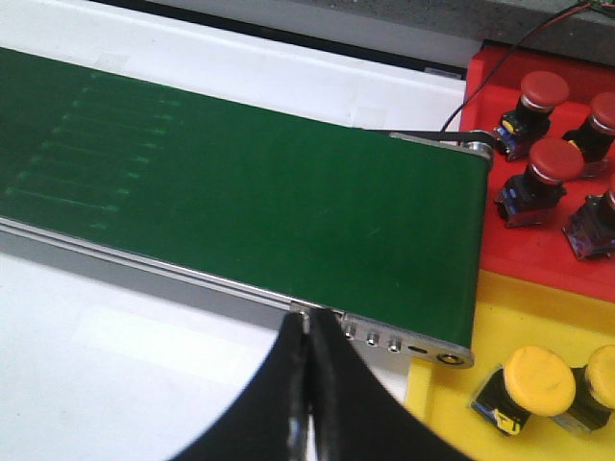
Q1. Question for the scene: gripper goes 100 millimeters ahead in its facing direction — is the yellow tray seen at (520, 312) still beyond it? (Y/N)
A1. Y

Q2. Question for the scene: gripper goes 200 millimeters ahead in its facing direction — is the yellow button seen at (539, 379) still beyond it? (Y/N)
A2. N

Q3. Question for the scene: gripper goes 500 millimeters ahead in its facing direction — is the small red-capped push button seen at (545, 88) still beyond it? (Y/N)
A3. N

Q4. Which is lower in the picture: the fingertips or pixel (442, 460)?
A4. In the picture, pixel (442, 460) appears lower than the fingertips.

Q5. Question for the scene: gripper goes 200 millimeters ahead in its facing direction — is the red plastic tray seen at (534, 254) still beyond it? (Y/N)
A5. Y

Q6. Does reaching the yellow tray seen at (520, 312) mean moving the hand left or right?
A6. With respect to the fingers, the yellow tray seen at (520, 312) is located on the right.

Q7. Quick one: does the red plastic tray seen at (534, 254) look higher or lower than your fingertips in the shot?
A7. The red plastic tray seen at (534, 254) is higher in the shot.

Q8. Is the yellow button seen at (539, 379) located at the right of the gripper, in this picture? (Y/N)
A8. Y

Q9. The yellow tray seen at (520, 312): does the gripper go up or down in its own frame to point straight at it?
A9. For pointing at the yellow tray seen at (520, 312), the required vertical shift in the gripper frame is down.

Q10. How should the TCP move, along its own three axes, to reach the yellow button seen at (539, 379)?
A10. The TCP reaches the yellow button seen at (539, 379) after a tool-frame translation of 125 millimeters to the right, 103 millimeters down and 117 millimeters forward.

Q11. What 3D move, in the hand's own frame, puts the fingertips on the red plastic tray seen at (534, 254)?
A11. The fingertips will meet the red plastic tray seen at (534, 254) after a gripper-frame move of 184 millimeters to the right, 92 millimeters down and 259 millimeters forward.

